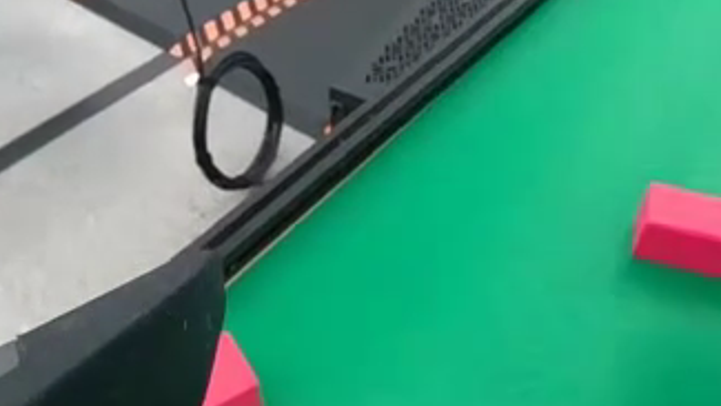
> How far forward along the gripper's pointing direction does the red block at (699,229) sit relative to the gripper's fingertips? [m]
0.232 metres.
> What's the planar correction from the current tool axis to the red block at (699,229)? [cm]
Right by 13.6 centimetres, down by 9.6 centimetres.
